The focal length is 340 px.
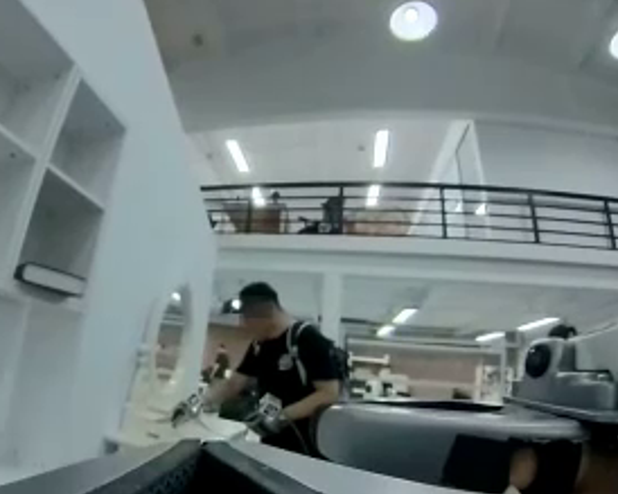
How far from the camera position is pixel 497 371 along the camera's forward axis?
4836 millimetres

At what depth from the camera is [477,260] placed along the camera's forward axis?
13.379 feet

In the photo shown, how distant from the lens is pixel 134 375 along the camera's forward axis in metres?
1.432

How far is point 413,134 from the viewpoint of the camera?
5.446 metres

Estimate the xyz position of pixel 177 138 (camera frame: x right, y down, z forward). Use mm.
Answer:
(-748, -663, 1887)

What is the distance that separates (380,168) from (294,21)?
2671 millimetres

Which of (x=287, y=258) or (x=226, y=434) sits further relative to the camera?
(x=287, y=258)

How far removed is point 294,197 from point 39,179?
4.153 meters

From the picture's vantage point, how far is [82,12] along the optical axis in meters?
0.974

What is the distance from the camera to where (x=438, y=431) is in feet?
0.383

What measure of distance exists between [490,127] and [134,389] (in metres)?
5.423

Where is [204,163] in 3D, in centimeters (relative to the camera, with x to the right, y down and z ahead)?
(-163.2, -138.4, 530.1)

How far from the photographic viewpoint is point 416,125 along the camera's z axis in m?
5.276

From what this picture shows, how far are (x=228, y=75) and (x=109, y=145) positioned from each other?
13.479 ft

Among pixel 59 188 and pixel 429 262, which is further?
pixel 429 262

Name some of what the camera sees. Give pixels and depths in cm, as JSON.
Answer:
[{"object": "book", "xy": [57, 280], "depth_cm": 63.0}]

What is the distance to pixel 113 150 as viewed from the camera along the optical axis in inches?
37.75

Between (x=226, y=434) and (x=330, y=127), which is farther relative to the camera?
(x=330, y=127)
